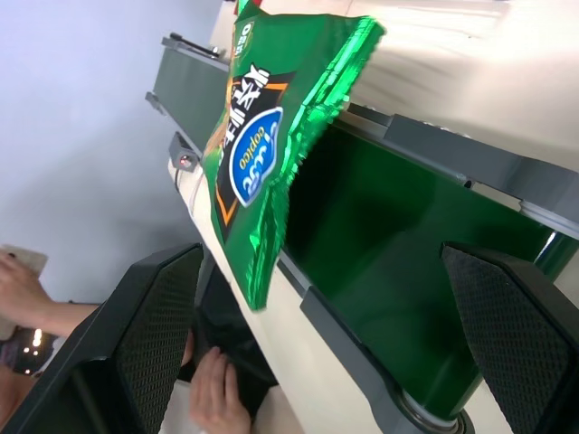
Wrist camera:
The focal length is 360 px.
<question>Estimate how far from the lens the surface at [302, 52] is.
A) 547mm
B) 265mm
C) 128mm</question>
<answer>C</answer>
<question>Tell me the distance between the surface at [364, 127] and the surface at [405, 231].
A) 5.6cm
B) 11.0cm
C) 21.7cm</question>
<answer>A</answer>
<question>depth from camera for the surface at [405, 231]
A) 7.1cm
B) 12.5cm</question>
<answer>B</answer>
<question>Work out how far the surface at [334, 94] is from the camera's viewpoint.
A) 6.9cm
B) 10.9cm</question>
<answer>B</answer>
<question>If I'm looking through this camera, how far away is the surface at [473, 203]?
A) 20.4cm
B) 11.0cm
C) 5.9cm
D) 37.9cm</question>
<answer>B</answer>
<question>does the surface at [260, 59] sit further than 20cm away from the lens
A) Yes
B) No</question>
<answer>B</answer>
